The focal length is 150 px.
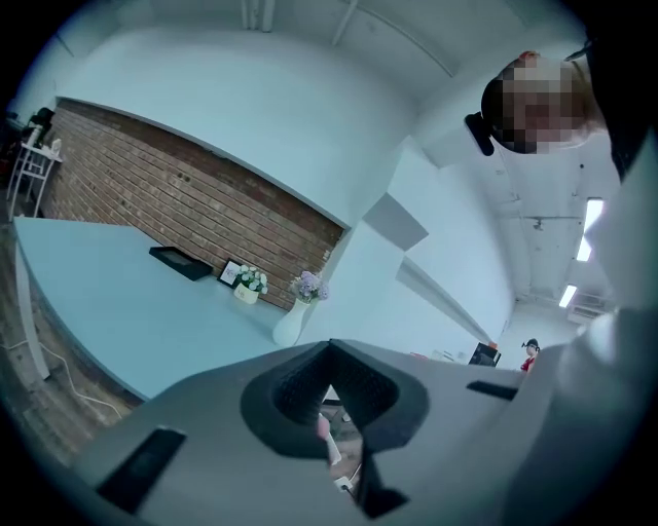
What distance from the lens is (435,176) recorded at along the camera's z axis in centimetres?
87.6

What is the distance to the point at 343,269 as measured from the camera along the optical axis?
0.88 meters

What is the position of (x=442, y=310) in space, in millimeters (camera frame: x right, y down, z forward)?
(1352, 565, 1559)

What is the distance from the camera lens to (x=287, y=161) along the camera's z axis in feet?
2.55

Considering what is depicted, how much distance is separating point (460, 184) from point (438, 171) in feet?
2.50

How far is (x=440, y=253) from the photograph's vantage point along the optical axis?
1.22 meters

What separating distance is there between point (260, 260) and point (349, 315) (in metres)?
0.64

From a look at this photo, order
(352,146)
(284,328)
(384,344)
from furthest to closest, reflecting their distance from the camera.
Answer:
(384,344) → (352,146) → (284,328)

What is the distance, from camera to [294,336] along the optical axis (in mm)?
579

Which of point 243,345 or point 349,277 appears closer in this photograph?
point 243,345

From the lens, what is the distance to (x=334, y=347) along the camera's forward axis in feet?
0.32

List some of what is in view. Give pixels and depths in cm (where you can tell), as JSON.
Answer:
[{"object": "white vase", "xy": [290, 323], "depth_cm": 57.9}, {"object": "light-blue table", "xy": [93, 299]}]

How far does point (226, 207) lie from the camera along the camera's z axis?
2.664ft

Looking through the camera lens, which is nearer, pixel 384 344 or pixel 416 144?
pixel 416 144

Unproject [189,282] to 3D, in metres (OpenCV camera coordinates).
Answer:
(-0.653, 0.088, 0.582)

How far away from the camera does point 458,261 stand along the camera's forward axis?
134.7 cm

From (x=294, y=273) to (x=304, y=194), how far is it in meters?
0.49

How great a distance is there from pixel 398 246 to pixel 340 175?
1.960ft
